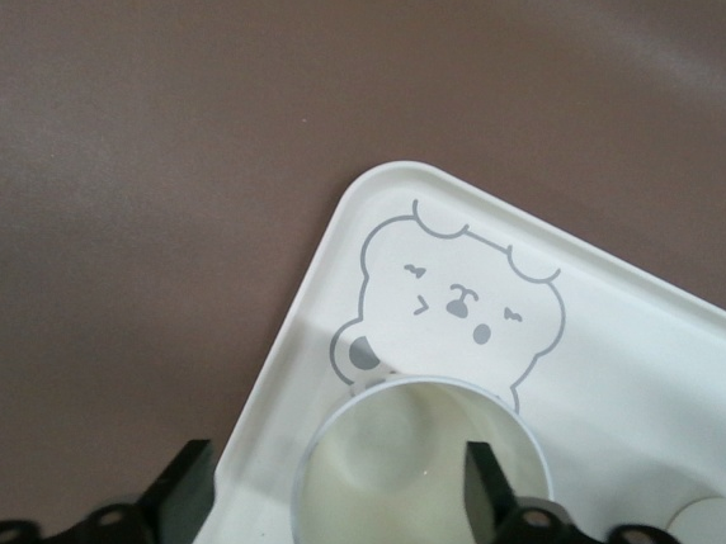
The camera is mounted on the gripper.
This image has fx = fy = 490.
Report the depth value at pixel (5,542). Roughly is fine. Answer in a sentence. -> From the viewpoint of this photo, pixel (5,542) is 100 millimeters away.
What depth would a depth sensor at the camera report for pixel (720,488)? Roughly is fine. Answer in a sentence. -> Pixel (720,488) appears at a camera distance of 230 millimeters.
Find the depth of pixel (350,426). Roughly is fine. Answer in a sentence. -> The distance from the camera to pixel (350,426) is 206 millimeters.
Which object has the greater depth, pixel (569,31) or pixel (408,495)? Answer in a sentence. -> Comparing pixel (408,495) and pixel (569,31), the more distant object is pixel (569,31).
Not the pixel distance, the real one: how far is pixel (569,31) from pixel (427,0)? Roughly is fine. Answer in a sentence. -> The Euclidean distance from pixel (569,31) to pixel (427,0) measures 73 millimeters.
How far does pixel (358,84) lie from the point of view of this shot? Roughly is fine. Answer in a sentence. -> Pixel (358,84) sits 234 millimeters from the camera.
